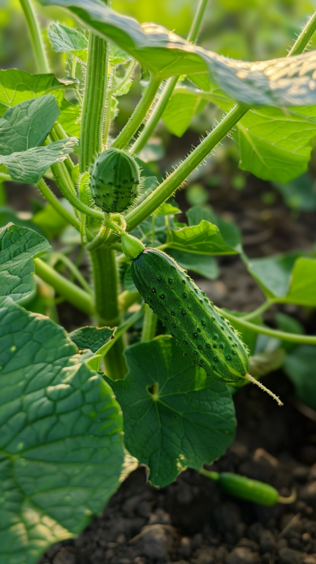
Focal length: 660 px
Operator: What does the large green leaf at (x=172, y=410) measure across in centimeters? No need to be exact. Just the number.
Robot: 9
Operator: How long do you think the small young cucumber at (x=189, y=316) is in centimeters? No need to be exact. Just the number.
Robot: 9
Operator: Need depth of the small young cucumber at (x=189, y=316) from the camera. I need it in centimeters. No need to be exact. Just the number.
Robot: 38
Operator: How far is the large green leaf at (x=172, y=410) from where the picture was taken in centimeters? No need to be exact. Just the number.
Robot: 43
